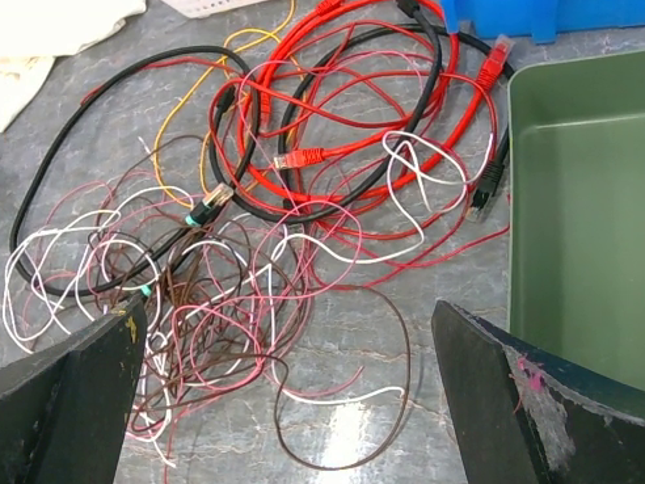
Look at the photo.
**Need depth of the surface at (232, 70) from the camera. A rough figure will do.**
49 cm

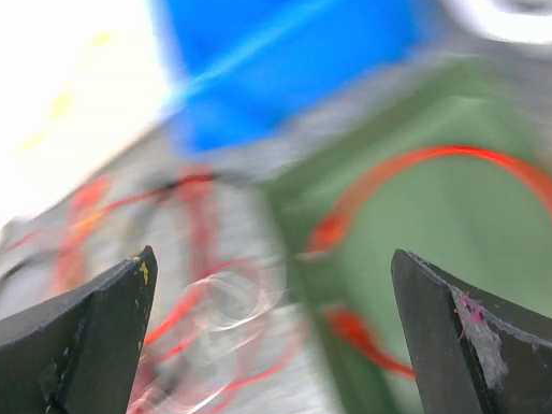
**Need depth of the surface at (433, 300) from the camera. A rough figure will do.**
11 cm

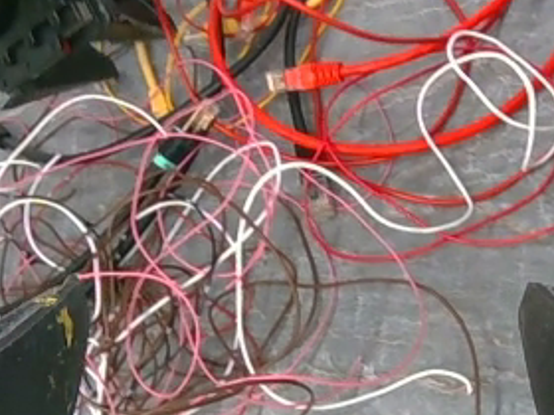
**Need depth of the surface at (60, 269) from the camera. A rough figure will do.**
44 cm

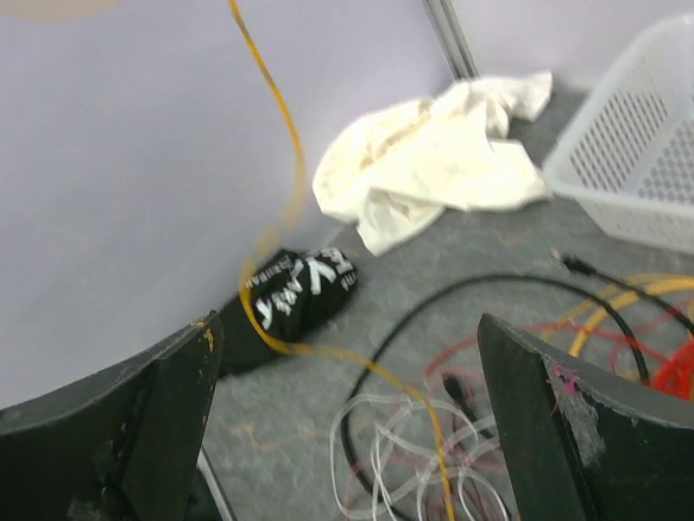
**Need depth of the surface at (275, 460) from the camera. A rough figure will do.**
52 cm

